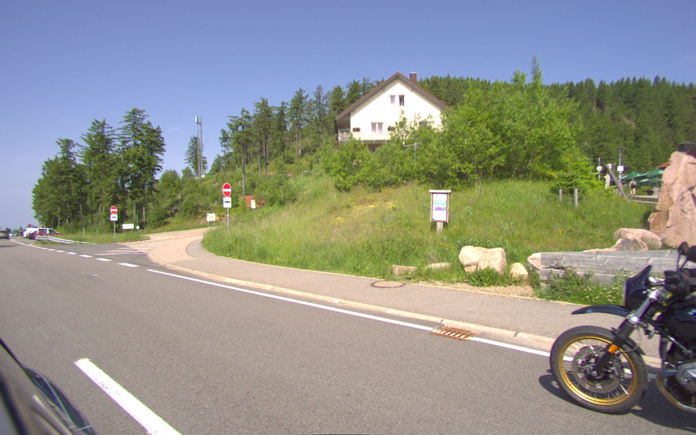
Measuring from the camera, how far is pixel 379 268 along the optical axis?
29.7ft

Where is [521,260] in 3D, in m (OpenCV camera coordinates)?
(3.97, 0.96, 8.05)

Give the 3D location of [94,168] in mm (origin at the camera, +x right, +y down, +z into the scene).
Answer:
(-48600, -9092, 70697)

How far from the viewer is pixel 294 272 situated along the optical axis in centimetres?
996

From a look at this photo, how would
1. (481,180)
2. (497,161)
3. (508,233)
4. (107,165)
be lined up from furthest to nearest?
1. (107,165)
2. (497,161)
3. (481,180)
4. (508,233)

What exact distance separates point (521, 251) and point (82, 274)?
1232 cm

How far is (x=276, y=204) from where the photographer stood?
84.1 feet

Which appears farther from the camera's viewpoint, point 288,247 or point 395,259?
point 288,247

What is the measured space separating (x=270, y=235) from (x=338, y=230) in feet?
9.97

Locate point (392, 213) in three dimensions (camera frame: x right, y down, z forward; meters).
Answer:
(1.91, -0.11, 13.96)

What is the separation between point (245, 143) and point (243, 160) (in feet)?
12.7

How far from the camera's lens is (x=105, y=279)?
9.92m

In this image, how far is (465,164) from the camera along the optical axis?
53.4ft

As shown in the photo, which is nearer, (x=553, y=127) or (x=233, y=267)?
(x=233, y=267)

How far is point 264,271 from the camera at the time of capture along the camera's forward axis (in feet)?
33.6

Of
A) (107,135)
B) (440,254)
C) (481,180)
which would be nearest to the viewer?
(440,254)

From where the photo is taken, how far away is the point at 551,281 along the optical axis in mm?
7180

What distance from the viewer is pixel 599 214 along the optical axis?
10567 mm

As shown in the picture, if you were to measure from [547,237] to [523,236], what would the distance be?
57 centimetres

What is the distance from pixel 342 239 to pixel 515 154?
10174 millimetres

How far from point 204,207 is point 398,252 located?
66878 millimetres

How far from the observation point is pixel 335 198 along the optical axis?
2374 centimetres

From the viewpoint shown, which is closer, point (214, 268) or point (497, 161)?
point (214, 268)
